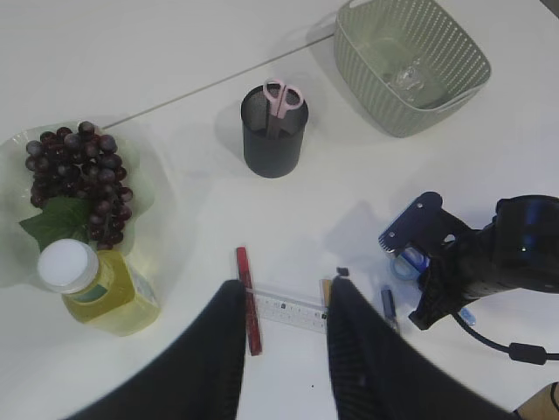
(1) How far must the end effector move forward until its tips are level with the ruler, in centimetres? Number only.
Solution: 34.0
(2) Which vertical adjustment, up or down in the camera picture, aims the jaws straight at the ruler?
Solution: down
